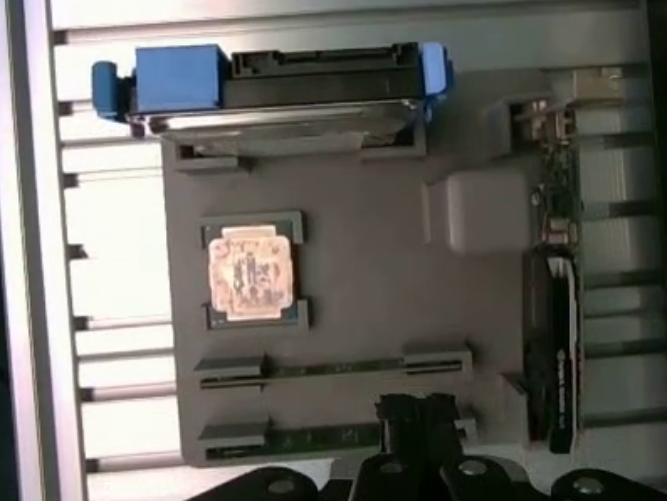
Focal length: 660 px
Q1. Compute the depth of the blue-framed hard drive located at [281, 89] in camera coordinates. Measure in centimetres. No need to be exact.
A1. ~21 cm

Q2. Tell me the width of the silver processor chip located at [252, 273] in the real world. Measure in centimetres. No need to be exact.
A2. ~4 cm

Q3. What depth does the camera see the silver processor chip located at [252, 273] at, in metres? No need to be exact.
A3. ~0.35 m

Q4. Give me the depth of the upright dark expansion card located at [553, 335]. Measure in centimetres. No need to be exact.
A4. ~29 cm

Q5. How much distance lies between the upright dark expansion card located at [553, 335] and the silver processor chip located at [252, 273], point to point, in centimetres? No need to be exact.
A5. ~15 cm

